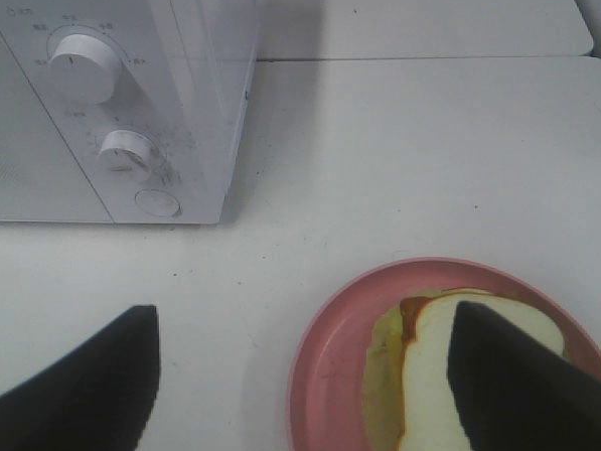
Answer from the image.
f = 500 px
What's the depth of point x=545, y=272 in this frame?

40.6 cm.

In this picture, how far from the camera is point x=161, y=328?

39.6 cm.

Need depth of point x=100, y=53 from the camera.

28.4 cm.

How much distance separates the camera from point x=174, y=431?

35.1 cm.

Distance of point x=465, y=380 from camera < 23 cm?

Yes.

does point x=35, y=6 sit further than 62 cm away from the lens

No.

